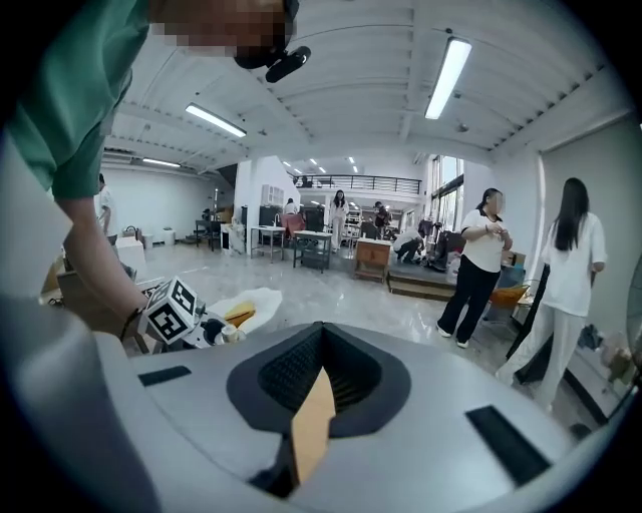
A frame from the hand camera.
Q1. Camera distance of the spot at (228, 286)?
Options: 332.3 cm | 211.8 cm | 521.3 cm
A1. 211.8 cm

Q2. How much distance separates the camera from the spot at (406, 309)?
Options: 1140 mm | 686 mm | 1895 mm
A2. 1895 mm

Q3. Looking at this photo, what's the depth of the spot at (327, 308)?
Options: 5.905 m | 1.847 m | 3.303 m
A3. 1.847 m

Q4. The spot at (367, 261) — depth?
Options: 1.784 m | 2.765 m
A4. 2.765 m

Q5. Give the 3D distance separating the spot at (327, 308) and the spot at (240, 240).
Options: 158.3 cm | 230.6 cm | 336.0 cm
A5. 336.0 cm

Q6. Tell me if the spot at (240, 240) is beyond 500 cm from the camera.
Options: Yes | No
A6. No

